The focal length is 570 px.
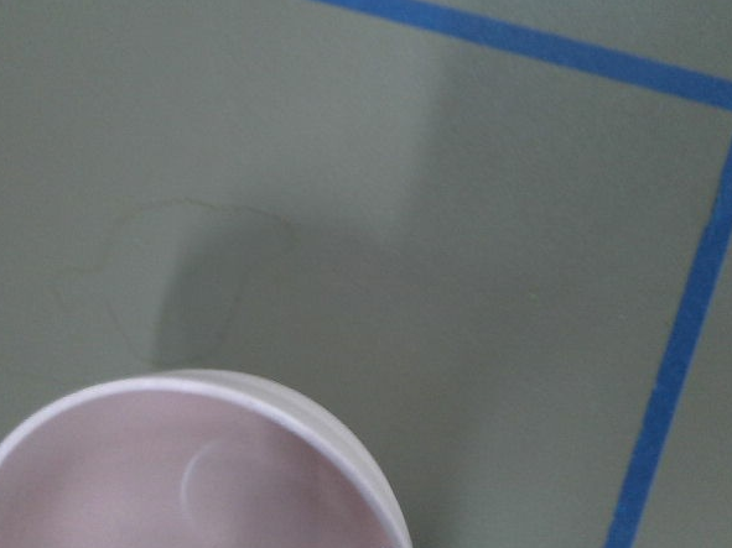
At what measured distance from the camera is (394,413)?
229 mm

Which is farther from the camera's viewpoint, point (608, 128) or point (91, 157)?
point (91, 157)

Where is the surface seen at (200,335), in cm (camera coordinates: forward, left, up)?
(23.7, 6.9, -2.6)

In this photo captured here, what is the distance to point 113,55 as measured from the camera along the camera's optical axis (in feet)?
0.769

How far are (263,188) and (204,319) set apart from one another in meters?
0.060

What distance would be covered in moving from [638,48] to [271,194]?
0.489 ft

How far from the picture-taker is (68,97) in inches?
9.36

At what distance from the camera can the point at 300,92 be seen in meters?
0.227

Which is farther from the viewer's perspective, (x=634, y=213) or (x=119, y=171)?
(x=119, y=171)

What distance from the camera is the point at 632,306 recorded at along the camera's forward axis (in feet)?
0.713

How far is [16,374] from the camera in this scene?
248mm

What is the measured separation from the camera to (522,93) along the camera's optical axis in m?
0.217

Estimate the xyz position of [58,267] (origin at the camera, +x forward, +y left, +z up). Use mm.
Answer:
(243, 131, 3)

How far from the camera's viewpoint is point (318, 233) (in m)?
0.229

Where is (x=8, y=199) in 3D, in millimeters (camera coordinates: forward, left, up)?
(244, 154, 32)

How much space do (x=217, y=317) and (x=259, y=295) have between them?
0.067 ft

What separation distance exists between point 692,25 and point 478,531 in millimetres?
208

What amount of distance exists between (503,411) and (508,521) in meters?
0.044

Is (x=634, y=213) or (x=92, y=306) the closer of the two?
(x=634, y=213)

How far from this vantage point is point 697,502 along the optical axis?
0.218m

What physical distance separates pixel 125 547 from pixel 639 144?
0.771ft
